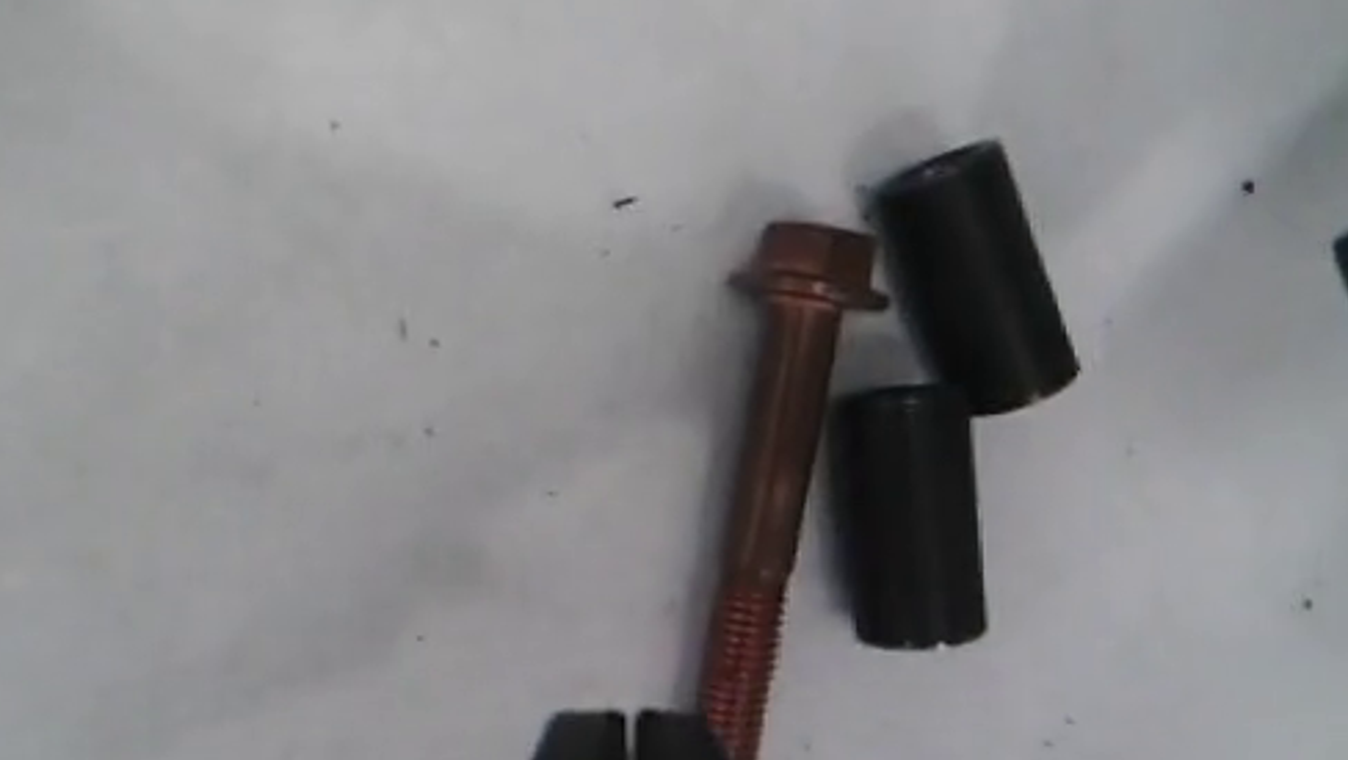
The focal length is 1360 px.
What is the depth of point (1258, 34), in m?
0.21
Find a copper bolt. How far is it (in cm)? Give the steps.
Pixel: (783, 490)
Endpoints: (698, 675), (825, 229)
Span in pixels = √((825 − 698)² + (675 − 229)²) = 464 px
Physical span ≈ 6.0 cm
Distance from the camera = focal length × physical span / span in pixels = 1360 × 6.0 / 464 = 17.6 cm
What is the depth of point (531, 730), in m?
0.17
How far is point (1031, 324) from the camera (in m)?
0.18
